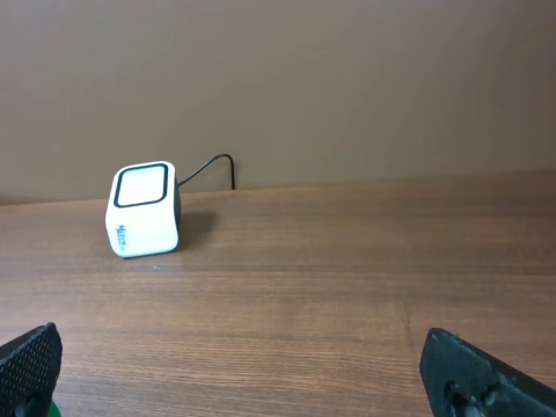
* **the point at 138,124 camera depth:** 60.0 cm
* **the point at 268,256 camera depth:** 45.5 cm
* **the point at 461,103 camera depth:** 55.7 cm
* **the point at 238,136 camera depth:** 60.0 cm
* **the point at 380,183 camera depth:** 61.2 cm
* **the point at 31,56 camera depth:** 55.6 cm
